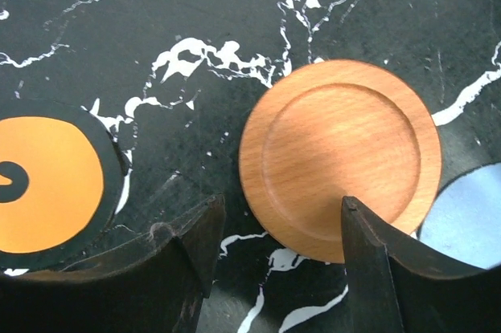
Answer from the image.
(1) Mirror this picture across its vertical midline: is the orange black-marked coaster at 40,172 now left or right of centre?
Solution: right
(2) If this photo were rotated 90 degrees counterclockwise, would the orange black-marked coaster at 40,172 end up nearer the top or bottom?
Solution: bottom
